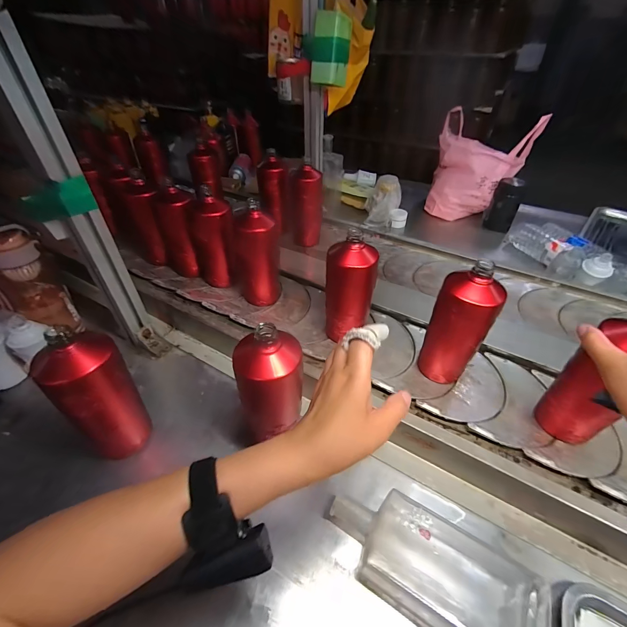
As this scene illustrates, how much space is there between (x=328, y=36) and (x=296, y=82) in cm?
13.6

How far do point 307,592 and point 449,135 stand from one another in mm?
1171

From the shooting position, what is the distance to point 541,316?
666 millimetres

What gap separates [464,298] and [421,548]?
30.2 centimetres

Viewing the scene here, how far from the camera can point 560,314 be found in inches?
26.50

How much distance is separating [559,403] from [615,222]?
92.9cm

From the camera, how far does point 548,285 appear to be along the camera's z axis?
74.7cm

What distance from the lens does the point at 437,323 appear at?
0.49 m

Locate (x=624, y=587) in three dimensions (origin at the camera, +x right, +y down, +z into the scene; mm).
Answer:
(373, 329, 380)

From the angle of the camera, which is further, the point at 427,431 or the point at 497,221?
the point at 497,221

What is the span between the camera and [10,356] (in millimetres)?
525

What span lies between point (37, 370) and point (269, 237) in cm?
40.0

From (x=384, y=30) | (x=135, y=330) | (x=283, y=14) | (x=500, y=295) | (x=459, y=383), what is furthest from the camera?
(x=384, y=30)

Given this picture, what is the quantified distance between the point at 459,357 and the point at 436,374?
1.90 inches

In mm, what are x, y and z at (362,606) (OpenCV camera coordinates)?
(53, 316, 341)

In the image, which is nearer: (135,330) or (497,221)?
(135,330)

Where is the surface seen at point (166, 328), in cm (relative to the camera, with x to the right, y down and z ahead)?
(-33.0, 3.3, 71.0)

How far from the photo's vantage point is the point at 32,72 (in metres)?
0.36

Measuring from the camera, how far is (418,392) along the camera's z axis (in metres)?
0.52

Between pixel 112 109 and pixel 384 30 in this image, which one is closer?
pixel 384 30

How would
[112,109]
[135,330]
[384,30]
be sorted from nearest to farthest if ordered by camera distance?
[135,330]
[384,30]
[112,109]

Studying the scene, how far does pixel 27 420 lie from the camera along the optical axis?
512 millimetres

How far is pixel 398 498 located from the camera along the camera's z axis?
0.38m
